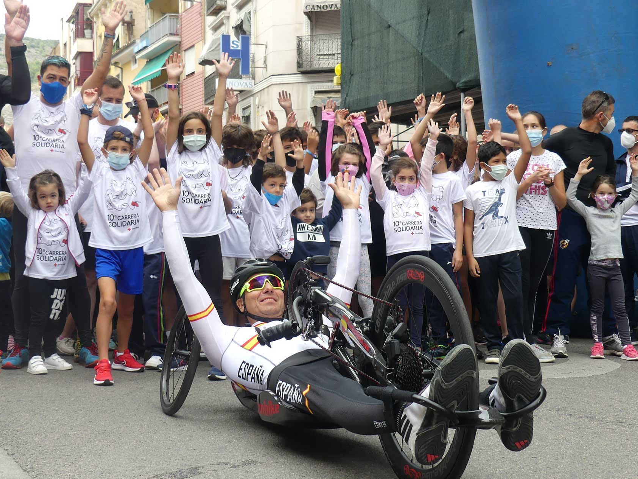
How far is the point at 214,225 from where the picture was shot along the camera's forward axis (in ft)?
19.7

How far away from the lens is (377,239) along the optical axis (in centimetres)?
732

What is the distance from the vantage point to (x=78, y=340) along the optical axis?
6.57 m

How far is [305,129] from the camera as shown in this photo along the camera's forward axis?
298 inches

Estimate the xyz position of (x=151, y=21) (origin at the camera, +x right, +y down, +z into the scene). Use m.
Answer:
(-10.70, -13.95, 49.54)

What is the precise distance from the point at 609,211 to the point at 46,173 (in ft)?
15.8

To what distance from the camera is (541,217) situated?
6.90 m

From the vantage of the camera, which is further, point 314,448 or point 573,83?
point 573,83

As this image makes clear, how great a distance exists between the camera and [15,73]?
562 centimetres

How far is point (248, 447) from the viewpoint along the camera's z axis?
3885 mm

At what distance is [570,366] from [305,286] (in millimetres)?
3083

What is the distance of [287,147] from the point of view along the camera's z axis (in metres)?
7.34

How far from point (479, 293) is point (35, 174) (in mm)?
3845

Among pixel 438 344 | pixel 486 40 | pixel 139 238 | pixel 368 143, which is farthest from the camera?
pixel 486 40

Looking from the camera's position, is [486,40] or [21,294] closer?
[21,294]

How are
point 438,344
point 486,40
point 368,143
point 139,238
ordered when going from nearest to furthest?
1. point 438,344
2. point 139,238
3. point 368,143
4. point 486,40

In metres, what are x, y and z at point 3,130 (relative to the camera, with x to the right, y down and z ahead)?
(-2.61, -0.90, 6.39)

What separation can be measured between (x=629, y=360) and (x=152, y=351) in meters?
3.93

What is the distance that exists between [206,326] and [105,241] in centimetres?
210

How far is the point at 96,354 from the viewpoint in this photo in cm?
650

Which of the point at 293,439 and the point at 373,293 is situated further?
the point at 373,293

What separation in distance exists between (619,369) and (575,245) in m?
1.41

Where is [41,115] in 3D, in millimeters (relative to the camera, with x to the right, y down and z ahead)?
(-2231, -998, 6206)
